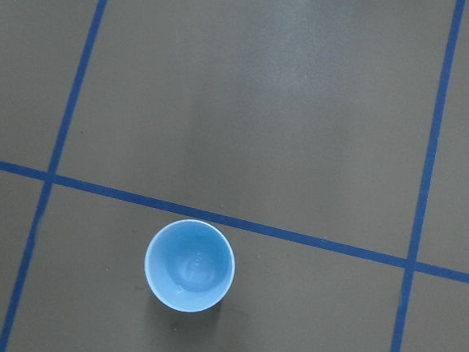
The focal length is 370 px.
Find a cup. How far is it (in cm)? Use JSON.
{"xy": [189, 263], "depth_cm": 38.8}
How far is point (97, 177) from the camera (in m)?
0.426
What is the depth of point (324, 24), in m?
0.442
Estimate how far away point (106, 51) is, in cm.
44.5
